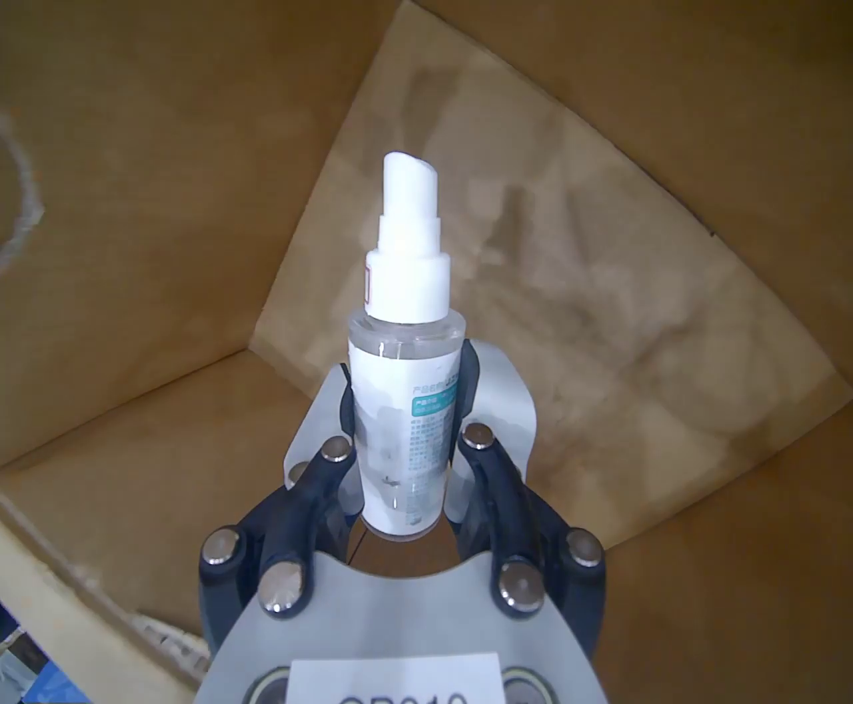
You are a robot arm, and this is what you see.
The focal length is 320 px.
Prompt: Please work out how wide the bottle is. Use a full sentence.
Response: The bottle is approximately 35 mm in width.

